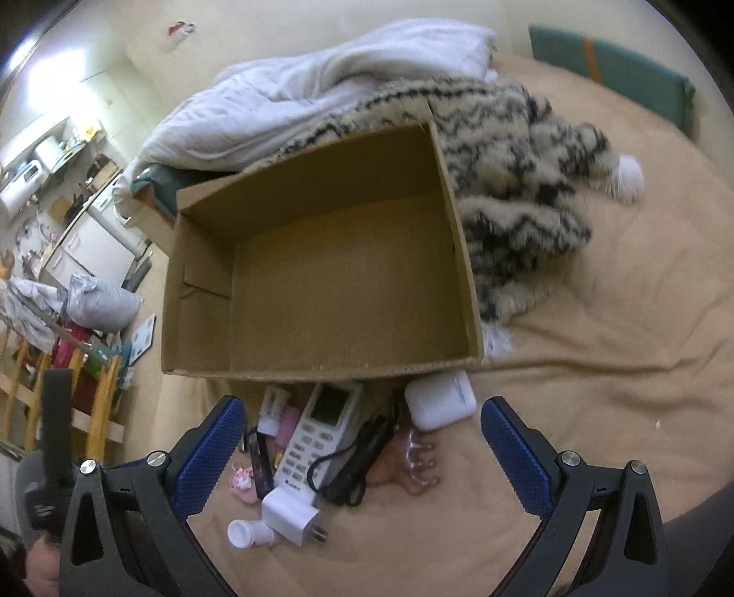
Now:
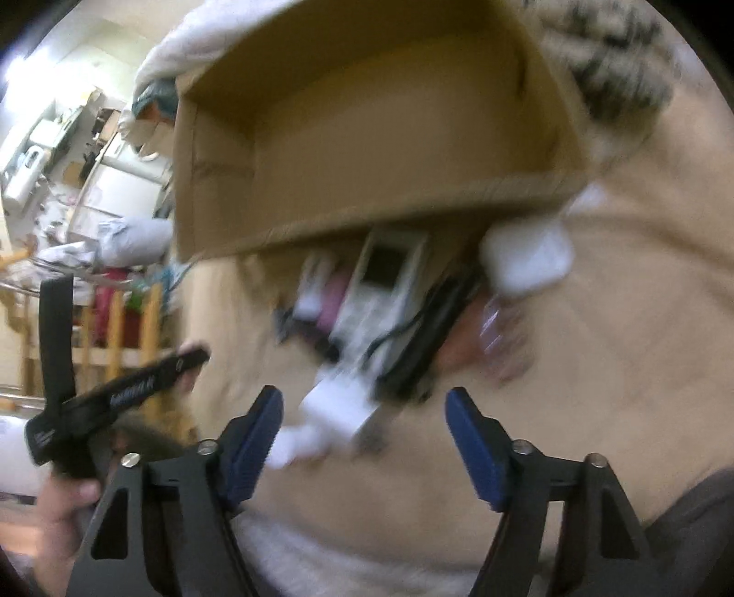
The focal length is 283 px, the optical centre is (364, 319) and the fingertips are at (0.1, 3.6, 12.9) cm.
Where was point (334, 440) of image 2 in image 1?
[284, 533]
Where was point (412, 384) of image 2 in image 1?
[347, 493]
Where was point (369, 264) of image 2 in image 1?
[316, 403]
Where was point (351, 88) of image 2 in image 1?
[319, 237]
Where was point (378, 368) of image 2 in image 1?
[320, 481]
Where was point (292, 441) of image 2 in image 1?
[251, 531]
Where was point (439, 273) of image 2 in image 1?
[372, 411]
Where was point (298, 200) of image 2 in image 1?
[264, 336]
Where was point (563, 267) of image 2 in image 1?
[469, 407]
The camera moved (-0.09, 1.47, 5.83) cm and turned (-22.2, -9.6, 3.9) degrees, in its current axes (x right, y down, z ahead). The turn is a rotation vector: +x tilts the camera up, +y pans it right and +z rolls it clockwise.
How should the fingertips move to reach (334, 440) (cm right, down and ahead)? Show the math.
Match in image 1: (284, 533)
Lens distortion: too large to triangulate
Depth ≈ 17.0 cm
Right of the camera ≈ -2.0 cm
Down from the camera ≈ 7.8 cm
Offset = (right, down, depth) − fingertips = (-2.0, 7.8, 17.0) − (0.1, 3.6, 12.9) = (-2.1, 4.2, 4.1) cm
If I closed now, would that point be between the fingertips? no
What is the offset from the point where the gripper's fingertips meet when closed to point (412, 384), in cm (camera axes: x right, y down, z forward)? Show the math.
Match in image 1: (347, 493)
Lens distortion: too large to triangulate
Depth ≈ 17.1 cm
Right of the camera ≈ 2.9 cm
Down from the camera ≈ 4.1 cm
Offset = (right, down, depth) − fingertips = (2.9, 4.1, 17.1) − (0.1, 3.6, 12.9) = (2.8, 0.5, 4.2) cm
If I closed now, would that point be between the fingertips? no
